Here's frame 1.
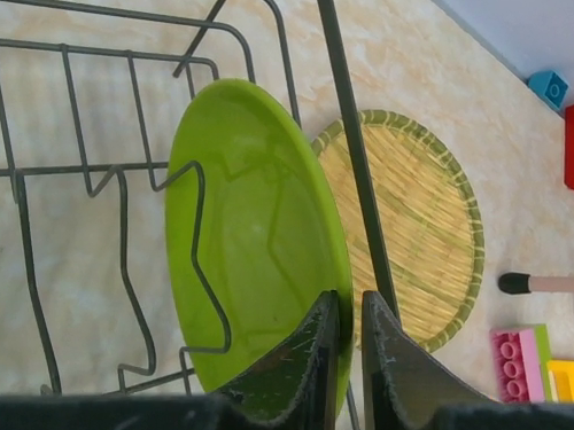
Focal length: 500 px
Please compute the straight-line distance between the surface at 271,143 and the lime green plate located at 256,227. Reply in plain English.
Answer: roughly 3.9cm
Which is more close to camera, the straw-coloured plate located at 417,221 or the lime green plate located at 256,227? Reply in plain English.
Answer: The lime green plate, I think.
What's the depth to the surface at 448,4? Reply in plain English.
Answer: Somewhere near 46.4cm.
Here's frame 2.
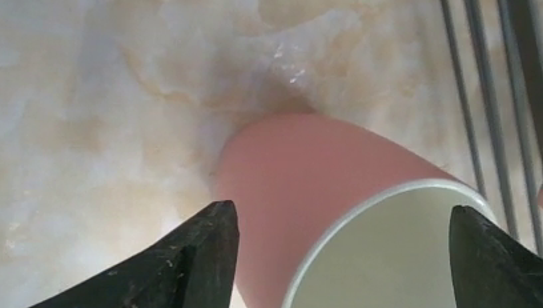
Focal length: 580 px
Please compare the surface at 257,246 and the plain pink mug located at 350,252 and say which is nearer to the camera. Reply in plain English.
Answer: The surface at 257,246 is in front.
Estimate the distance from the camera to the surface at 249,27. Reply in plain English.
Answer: The surface at 249,27 sits about 23.4cm away.
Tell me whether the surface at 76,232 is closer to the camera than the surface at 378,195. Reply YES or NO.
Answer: NO.
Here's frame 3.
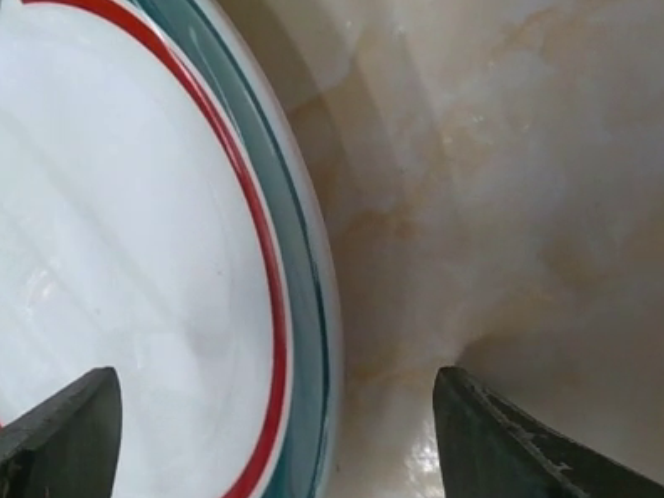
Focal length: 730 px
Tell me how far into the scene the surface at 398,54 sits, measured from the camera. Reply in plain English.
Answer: Maybe 14.3cm.
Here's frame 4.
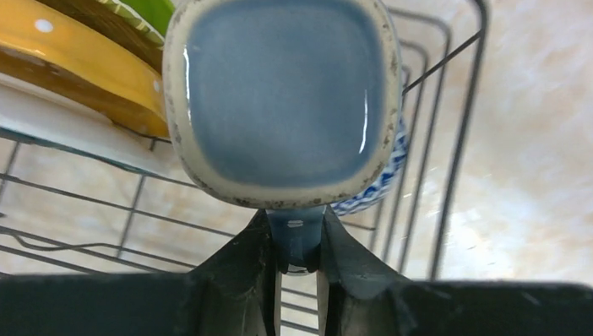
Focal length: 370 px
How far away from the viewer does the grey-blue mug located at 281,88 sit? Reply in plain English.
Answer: That's 6.8cm.
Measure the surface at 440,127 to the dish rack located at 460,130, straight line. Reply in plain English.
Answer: Roughly 1.8cm in a straight line.
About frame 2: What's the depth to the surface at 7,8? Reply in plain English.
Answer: 20.2cm from the camera.
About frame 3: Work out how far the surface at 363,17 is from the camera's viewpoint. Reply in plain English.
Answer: About 14.6cm.
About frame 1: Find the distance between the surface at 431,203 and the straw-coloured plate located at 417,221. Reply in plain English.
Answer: It's about 2.1cm.
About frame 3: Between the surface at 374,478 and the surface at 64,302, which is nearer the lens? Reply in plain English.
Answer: The nearer one is the surface at 374,478.
